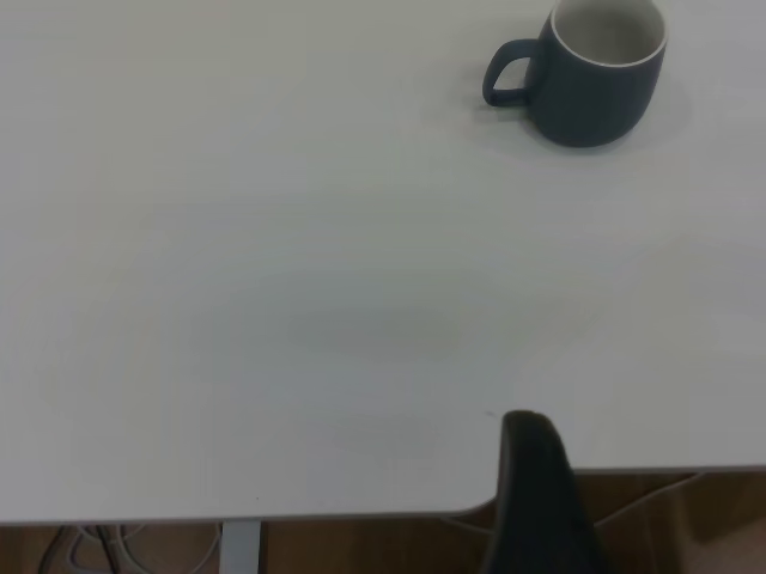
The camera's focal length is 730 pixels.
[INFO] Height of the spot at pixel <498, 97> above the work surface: 2.4cm
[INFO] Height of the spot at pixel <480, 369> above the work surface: 0.0cm
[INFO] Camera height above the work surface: 48.0cm
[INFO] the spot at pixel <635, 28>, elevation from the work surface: 7.6cm
